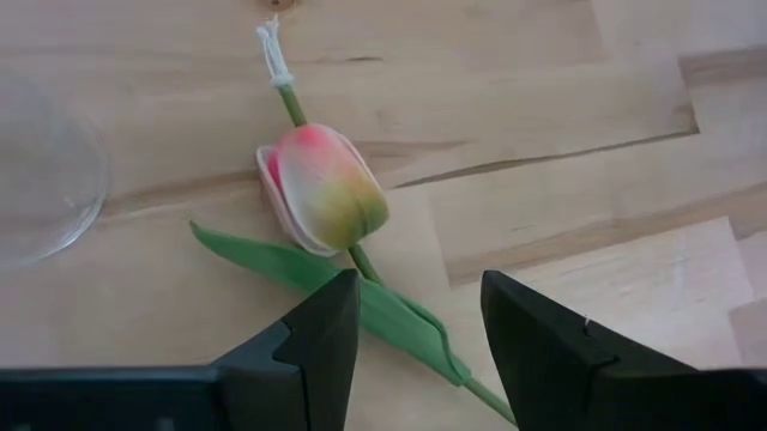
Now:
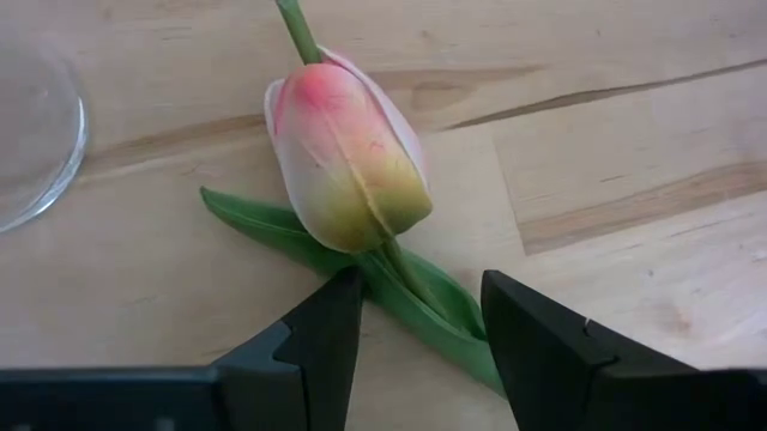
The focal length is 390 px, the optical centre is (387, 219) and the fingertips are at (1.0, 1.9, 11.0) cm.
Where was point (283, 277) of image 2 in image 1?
[258, 296]
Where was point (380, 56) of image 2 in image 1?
[344, 130]
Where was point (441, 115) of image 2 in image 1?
[390, 177]
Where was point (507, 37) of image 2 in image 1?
[442, 118]
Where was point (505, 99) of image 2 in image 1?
[439, 166]
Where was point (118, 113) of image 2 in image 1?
[132, 169]
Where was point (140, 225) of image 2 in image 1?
[145, 256]
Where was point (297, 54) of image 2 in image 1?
[290, 120]
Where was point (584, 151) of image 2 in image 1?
[497, 207]
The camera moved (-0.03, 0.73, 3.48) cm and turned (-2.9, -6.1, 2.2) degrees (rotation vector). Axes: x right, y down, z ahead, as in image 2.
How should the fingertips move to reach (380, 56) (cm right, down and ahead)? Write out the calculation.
In image 1: (344, 130)
Lens distortion: small
With the camera's turn undone = (344, 130) rotated by (2.9, 6.1, -2.2) degrees = (382, 111)
Disparity in y = 111 - 56 = 55 px
Pixels from centre = 111 - 219 = -108 px
Depth = (focal length * move down - pixels from centre * move ahead) / disparity = (390 * 0.73 - (-108) * 3.48) / 55 = (284.7 - (-375.84)) / 55 = 660.54 / 55 = 12.0 cm
Right of the camera = (x - centre x) * depth / focal length = (380 - 387) * 12.0 / 390 = -0.2 cm
Down from the camera = (y - centre y) * depth / focal length = (56 - 219) * 12.0 / 390 = -5.0 cm
From the fingertips = (right, down, depth) - fingertips = (-0.2, -5.0, 12.0) - (1.0, 1.9, 11.0) = (-1.2, -6.9, 1.0) cm
If I closed now, would that point be between the fingertips? no
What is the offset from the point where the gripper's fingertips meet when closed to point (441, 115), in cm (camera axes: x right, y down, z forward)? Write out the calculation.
In image 1: (390, 177)
Lens distortion: small
With the camera's turn undone = (390, 177) rotated by (2.9, 6.1, -2.2) degrees = (430, 156)
Disparity in y = 156 - 115 = 41 px
Pixels from centre = 156 - 219 = -63 px
Depth = (focal length * move down - pixels from centre * move ahead) / disparity = (390 * 0.73 - (-63) * 3.48) / 41 = (284.7 - (-219.24)) / 41 = 503.94 / 41 = 12.3 cm
Right of the camera = (x - centre x) * depth / focal length = (441 - 387) * 12.3 / 390 = 1.7 cm
Down from the camera = (y - centre y) * depth / focal length = (115 - 219) * 12.3 / 390 = -3.3 cm
From the fingertips = (right, down, depth) - fingertips = (1.7, -3.3, 12.3) - (1.0, 1.9, 11.0) = (0.7, -5.2, 1.3) cm
If I closed now, would that point be between the fingertips? no
